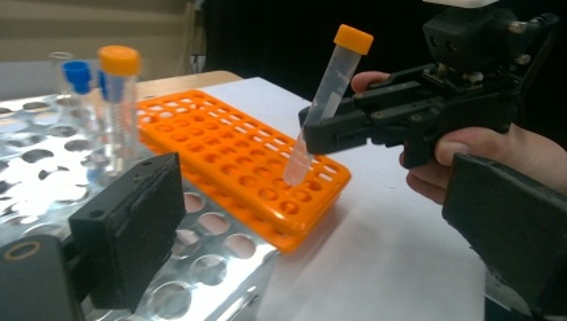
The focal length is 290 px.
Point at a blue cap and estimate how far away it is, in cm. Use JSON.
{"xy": [75, 68], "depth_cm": 19.8}
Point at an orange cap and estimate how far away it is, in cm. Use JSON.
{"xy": [119, 56], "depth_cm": 16.5}
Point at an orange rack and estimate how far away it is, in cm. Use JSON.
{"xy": [233, 150], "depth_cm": 30.1}
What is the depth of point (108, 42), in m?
1.432
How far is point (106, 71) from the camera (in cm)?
16.8
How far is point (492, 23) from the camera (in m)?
0.155
